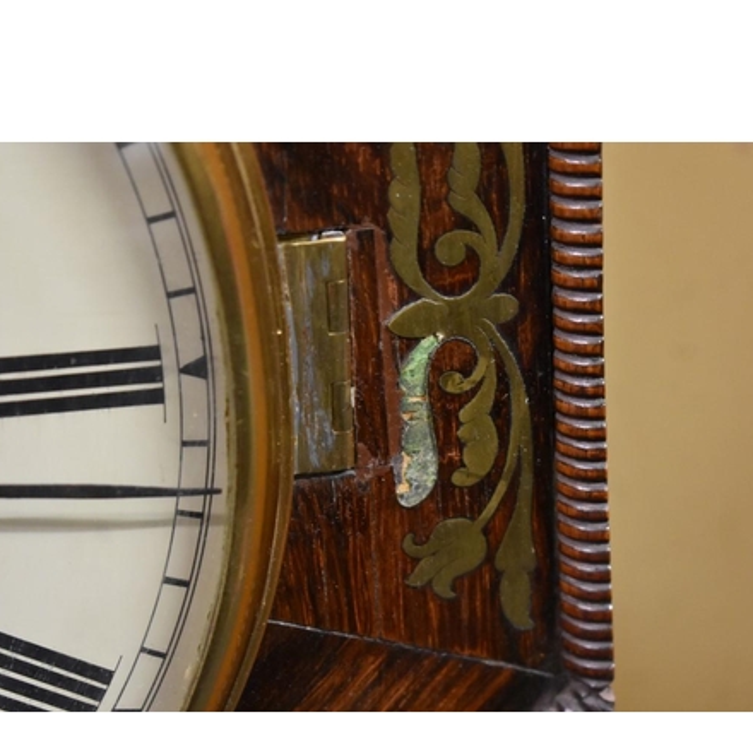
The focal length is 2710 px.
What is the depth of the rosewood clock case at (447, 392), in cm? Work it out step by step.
Opposite edges: (426, 143), (426, 713)
Actual span ≈ 9.8 cm
Apparent span = 713 - 143 = 570 px
Depth = focal length · actual span / apparent span = 2710 · 9.8 / 570 = 46.6 cm
